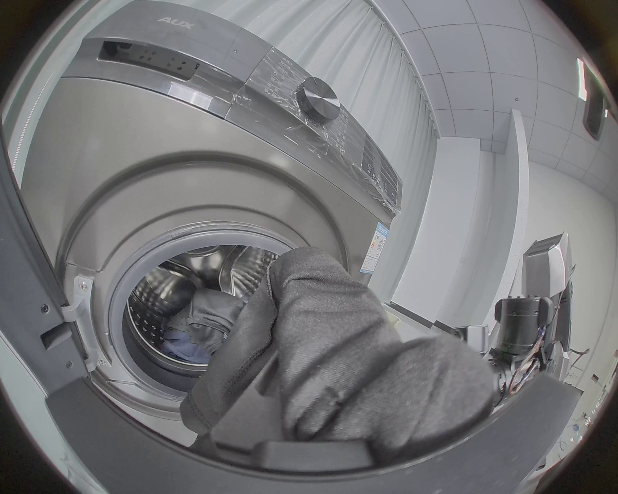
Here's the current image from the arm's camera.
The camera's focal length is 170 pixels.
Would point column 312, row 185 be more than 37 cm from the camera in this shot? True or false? False
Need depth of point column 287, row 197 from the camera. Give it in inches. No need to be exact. 8 in, roughly.
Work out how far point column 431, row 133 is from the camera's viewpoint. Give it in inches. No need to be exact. Estimated at 71 in.
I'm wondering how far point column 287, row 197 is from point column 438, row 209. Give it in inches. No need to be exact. That's roughly 106 in.
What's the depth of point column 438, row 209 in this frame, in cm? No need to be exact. Roughly 202 cm.
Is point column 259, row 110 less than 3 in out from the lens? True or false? False
